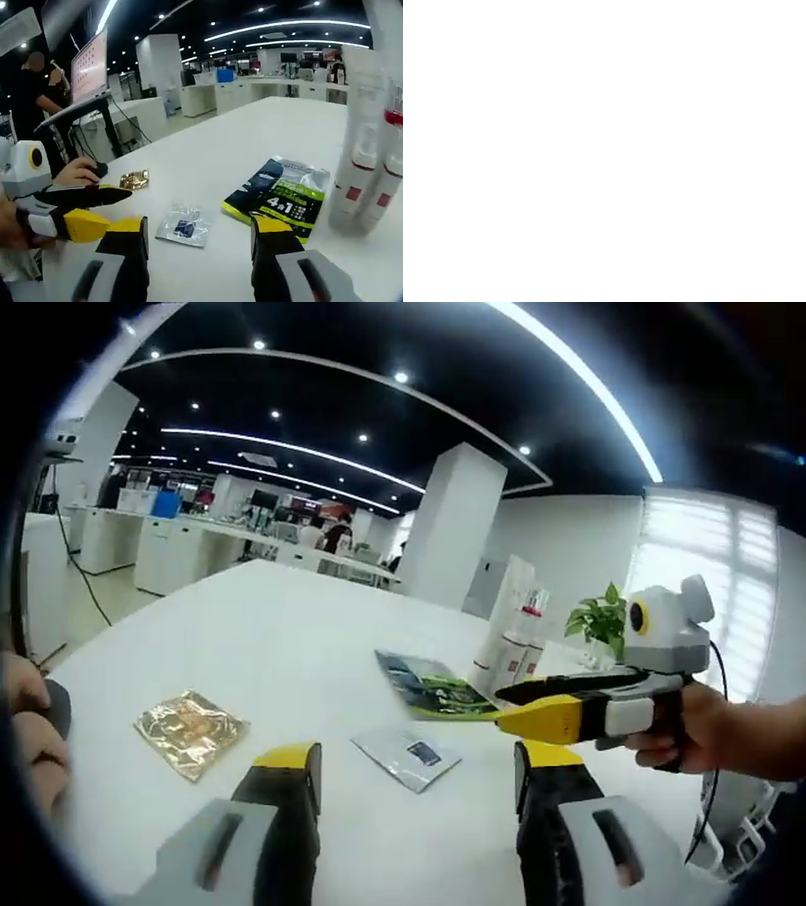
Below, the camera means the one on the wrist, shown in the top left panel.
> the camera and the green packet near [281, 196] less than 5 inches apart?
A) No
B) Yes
A
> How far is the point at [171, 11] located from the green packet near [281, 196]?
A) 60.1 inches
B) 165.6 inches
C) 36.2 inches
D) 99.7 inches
B
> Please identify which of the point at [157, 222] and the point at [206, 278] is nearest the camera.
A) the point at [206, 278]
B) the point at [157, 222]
A
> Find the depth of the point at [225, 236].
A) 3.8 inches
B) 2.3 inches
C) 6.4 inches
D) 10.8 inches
C
